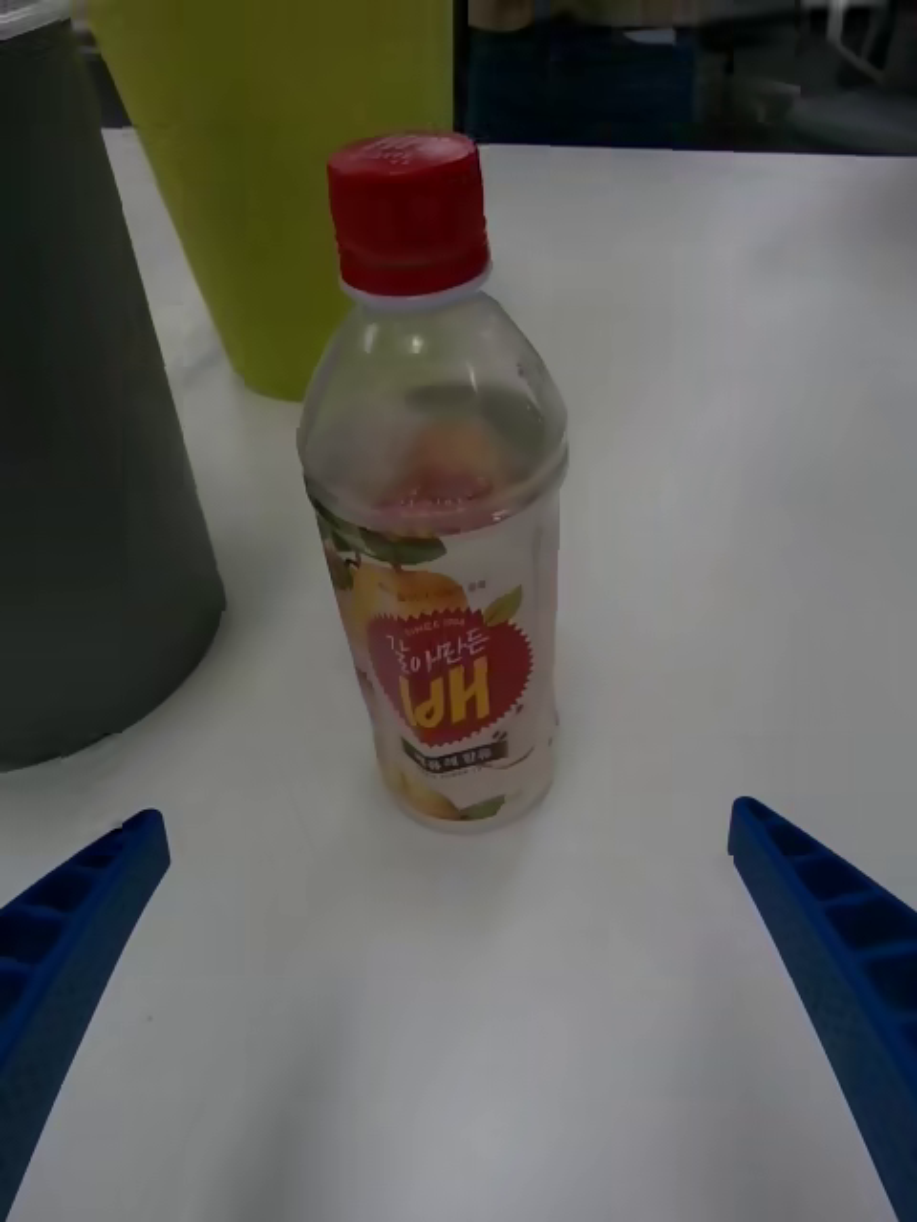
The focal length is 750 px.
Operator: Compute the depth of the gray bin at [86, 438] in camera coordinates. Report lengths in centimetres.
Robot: roughly 23.5 centimetres
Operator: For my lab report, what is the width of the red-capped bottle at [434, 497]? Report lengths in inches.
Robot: roughly 2.5 inches
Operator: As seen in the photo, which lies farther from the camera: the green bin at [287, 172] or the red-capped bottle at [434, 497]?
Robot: the green bin
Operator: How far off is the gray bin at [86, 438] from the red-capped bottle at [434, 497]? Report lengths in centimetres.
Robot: roughly 13.3 centimetres
